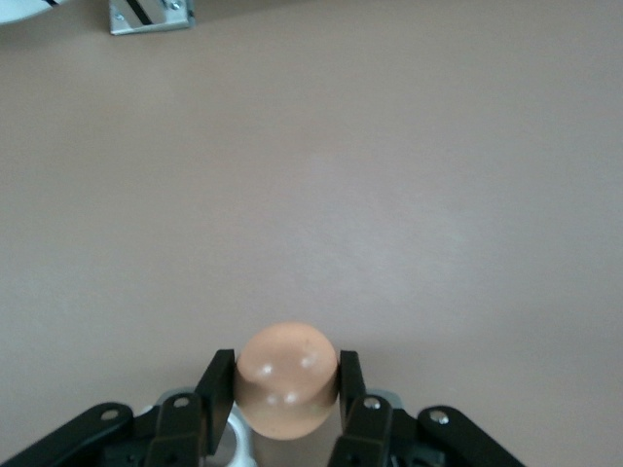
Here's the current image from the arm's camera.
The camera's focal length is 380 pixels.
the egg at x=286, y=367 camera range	0.14 metres.
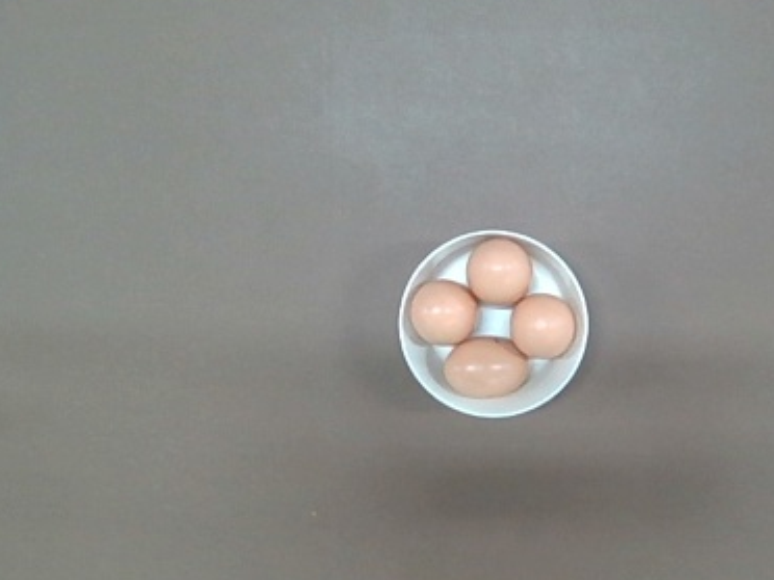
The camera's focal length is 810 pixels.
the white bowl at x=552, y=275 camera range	0.52 metres.
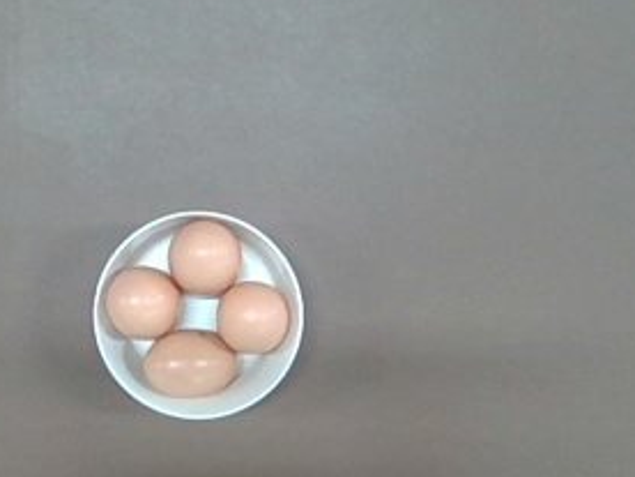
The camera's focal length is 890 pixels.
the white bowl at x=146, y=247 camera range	0.53 metres.
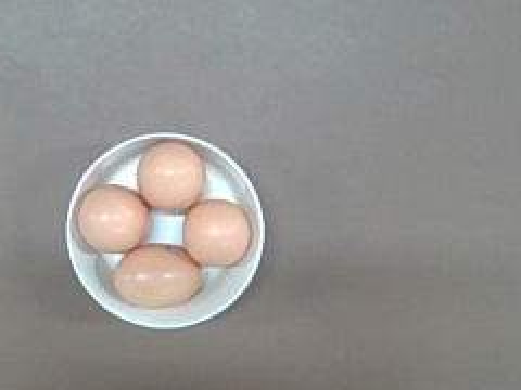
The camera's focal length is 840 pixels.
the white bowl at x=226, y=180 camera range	0.52 metres.
